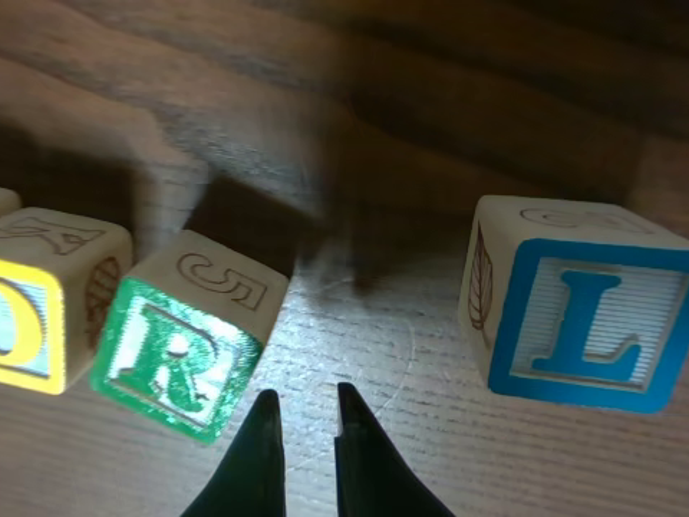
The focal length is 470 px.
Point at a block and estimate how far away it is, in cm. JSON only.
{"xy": [589, 285], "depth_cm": 7.4}
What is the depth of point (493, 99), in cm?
9.4
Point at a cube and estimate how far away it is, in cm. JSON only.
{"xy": [27, 272], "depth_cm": 9.0}
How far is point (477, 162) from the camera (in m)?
0.099
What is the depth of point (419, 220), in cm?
10.5
